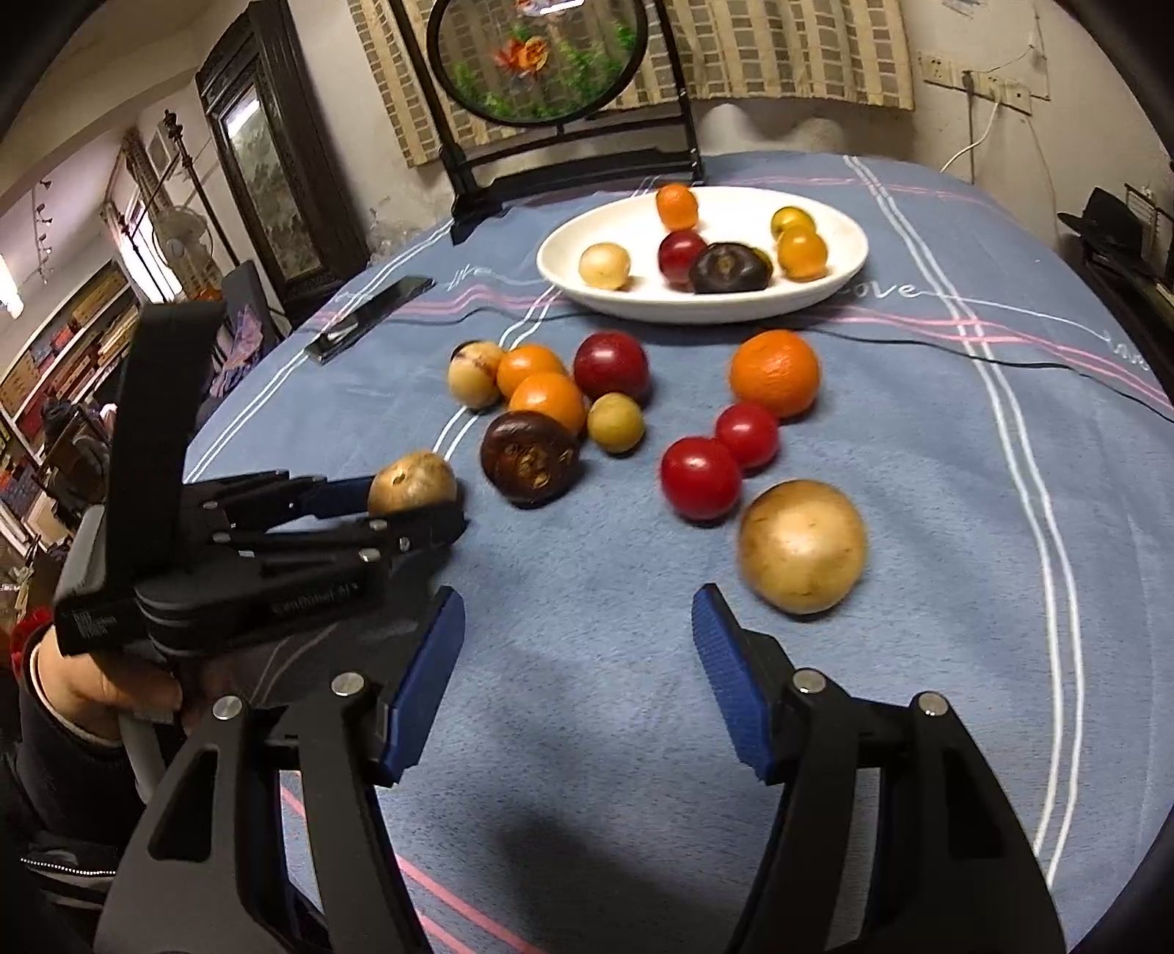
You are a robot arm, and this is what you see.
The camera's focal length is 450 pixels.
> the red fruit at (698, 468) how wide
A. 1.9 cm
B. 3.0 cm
B
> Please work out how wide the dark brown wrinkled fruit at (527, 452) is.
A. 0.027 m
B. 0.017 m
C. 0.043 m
C
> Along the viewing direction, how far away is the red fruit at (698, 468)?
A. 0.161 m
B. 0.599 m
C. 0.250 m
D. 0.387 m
A
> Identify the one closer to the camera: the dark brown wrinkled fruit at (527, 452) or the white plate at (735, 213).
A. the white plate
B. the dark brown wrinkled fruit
B
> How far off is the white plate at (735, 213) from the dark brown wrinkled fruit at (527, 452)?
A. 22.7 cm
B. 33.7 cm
B
